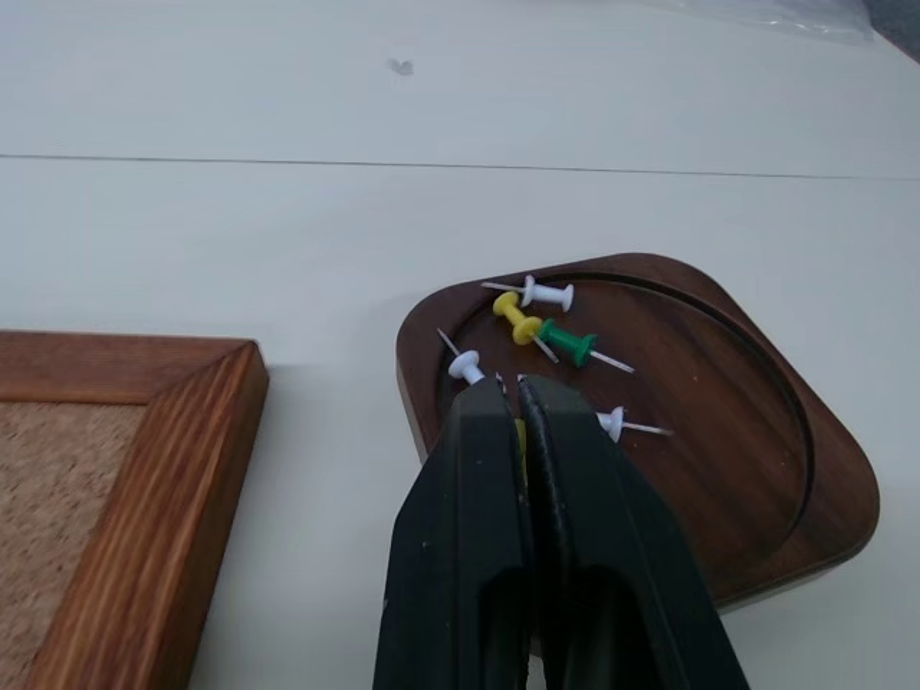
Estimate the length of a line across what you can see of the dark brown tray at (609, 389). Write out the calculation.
Real span ≈ 13.0 cm
Edges: (423, 300), (877, 517)
Span in the image = √((877 - 423)² + (517 - 300)²) = 503 px
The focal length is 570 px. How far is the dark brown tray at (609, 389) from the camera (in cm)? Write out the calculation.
Depth = focal length · real span / span in the image = 570 · 13.0 / 503 = 14.7 cm
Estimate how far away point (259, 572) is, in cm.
12.0
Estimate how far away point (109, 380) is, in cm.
13.5
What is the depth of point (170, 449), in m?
0.123
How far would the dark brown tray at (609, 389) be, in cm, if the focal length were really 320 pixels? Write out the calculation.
Depth = focal length · real span / span in the image = 320 · 13.0 / 503 = 8.3 cm
